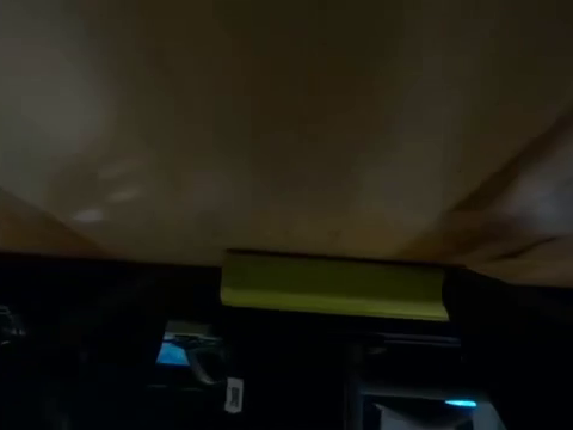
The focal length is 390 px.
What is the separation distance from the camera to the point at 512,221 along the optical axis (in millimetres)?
81

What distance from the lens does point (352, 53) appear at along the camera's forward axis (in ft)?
0.133

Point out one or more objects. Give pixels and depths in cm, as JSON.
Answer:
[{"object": "yellow-green block", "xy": [333, 287], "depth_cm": 10.9}]

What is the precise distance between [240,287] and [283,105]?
6.5 cm

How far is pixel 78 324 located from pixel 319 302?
62 mm

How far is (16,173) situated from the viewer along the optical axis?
0.234 ft

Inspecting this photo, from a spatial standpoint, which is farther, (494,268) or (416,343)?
(416,343)

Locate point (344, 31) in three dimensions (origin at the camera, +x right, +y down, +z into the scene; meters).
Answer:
(0.006, -0.018, 0.038)

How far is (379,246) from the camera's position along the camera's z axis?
100 mm

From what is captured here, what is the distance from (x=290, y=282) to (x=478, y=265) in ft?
0.179

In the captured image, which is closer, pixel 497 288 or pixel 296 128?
pixel 296 128

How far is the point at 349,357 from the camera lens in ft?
0.453

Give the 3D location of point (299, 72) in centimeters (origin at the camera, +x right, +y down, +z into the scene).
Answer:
(0.1, -1.6, 4.3)

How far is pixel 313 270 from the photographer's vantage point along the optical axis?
0.357 feet

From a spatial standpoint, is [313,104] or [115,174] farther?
[115,174]

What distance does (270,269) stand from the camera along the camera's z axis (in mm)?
106

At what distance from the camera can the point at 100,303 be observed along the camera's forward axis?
8.0cm
